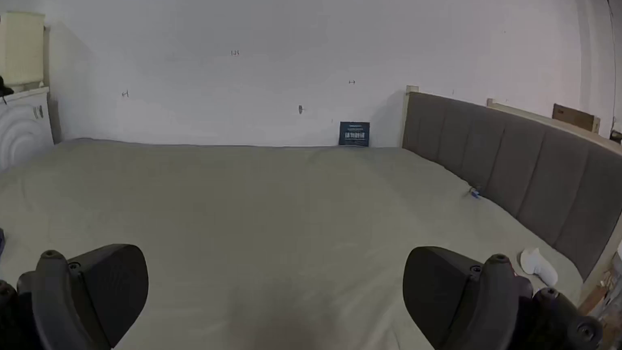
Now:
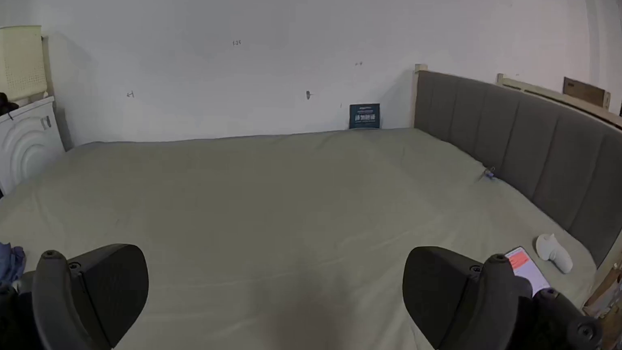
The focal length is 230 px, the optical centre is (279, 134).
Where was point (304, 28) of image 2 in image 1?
[301, 43]
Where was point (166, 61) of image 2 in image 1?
[164, 64]
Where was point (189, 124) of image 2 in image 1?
[180, 129]
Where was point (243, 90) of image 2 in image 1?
[237, 100]
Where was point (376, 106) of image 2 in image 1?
[366, 125]
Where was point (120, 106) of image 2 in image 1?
[114, 105]
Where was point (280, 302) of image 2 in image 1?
[263, 306]
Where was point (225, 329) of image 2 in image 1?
[205, 330]
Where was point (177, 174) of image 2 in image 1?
[165, 176]
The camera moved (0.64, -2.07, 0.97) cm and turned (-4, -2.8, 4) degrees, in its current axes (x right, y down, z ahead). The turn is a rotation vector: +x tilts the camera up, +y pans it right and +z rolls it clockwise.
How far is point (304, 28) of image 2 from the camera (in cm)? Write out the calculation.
In image 1: (301, 43)
Lens distortion: too large to triangulate
Depth ~ 102.6 cm
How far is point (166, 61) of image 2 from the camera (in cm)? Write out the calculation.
In image 1: (164, 64)
Lens distortion: too large to triangulate
Depth ~ 104.3 cm
